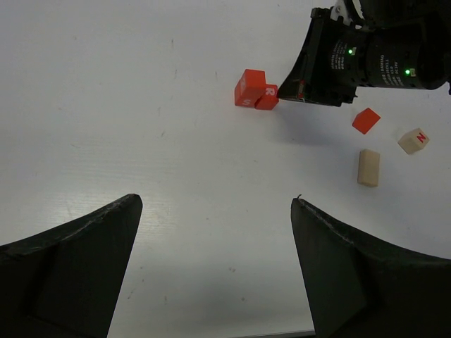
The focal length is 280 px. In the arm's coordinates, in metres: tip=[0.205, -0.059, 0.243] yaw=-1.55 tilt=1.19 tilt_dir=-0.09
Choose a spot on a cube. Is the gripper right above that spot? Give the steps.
Cube: at (367, 119)
Going straight down, the gripper lands at: (175, 233)
Offset right in the image ≈ 0.313 m
Offset up in the image ≈ 0.199 m
Image right, in the arm's axes = (cos(yaw), sin(yaw)) = (cos(-1.55), sin(-1.55)) = (0.021, -1.000)
Image up, in the arm's axes = (-sin(yaw), cos(yaw)) = (1.000, 0.021)
Move = offset right * image right + offset up * image up = 0.313 * (0.021, -1.000) + 0.199 * (1.000, 0.021) = (0.206, -0.309) m
Target = tip + move = (0.205, -0.059) + (0.206, -0.309) = (0.411, -0.368) m
Distance to move = sqrt(0.206^2 + (-0.309)^2) = 0.371 m
Lined up (within 0.02 m)? 0.371 >= 0.02, so no
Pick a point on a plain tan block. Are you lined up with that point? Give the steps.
Plain tan block: at (370, 158)
Going straight down, the gripper lands at: (175, 233)
Offset right in the image ≈ 0.313 m
Offset up in the image ≈ 0.129 m
Image right, in the arm's axes = (cos(yaw), sin(yaw)) = (cos(-1.55), sin(-1.55)) = (0.021, -1.000)
Image up, in the arm's axes = (-sin(yaw), cos(yaw)) = (1.000, 0.021)
Move = offset right * image right + offset up * image up = 0.313 * (0.021, -1.000) + 0.129 * (1.000, 0.021) = (0.136, -0.310) m
Target = tip + move = (0.205, -0.059) + (0.136, -0.310) = (0.341, -0.369) m
Distance to move = sqrt(0.136^2 + (-0.310)^2) = 0.339 m
Lined up (within 0.02 m)? 0.339 >= 0.02, so no
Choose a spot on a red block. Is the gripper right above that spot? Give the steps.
Red block: at (251, 87)
Going straight down, the gripper lands at: (175, 233)
Offset right in the image ≈ 0.087 m
Offset up in the image ≈ 0.196 m
Image right, in the arm's axes = (cos(yaw), sin(yaw)) = (cos(-1.55), sin(-1.55)) = (0.021, -1.000)
Image up, in the arm's axes = (-sin(yaw), cos(yaw)) = (1.000, 0.021)
Move = offset right * image right + offset up * image up = 0.087 * (0.021, -1.000) + 0.196 * (1.000, 0.021) = (0.198, -0.083) m
Target = tip + move = (0.205, -0.059) + (0.198, -0.083) = (0.403, -0.142) m
Distance to move = sqrt(0.198^2 + (-0.083)^2) = 0.215 m
Lined up (within 0.02 m)? 0.215 >= 0.02, so no
